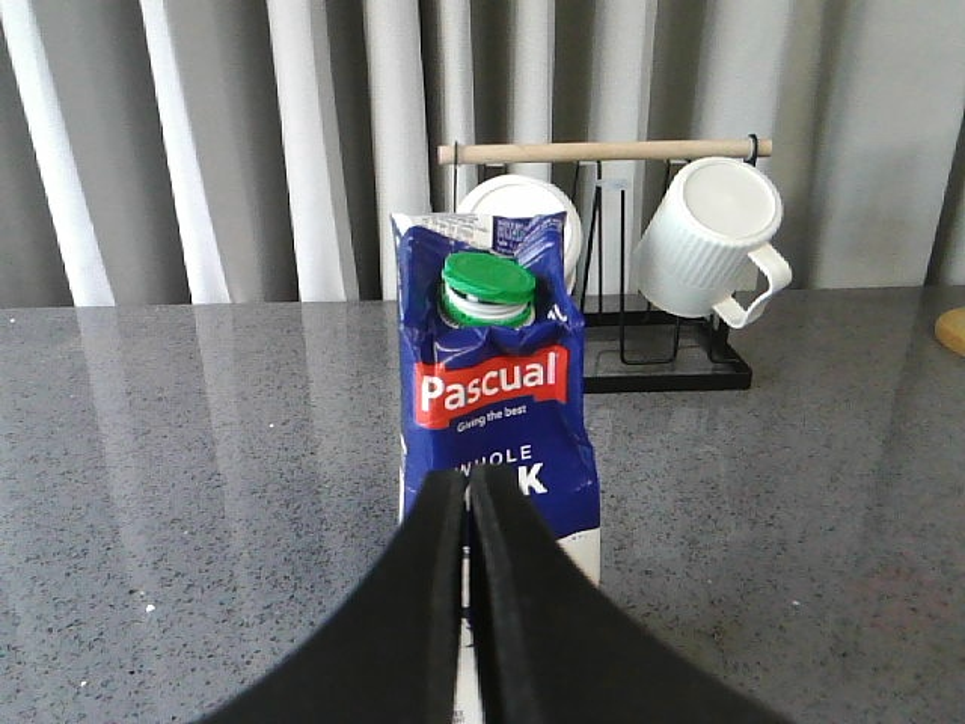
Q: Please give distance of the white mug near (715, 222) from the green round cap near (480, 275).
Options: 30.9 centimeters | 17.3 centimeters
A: 30.9 centimeters
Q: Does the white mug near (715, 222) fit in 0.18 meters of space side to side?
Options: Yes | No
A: Yes
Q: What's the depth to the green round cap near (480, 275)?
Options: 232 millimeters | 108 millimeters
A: 232 millimeters
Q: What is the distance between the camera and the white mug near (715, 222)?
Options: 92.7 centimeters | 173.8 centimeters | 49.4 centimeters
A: 49.4 centimeters
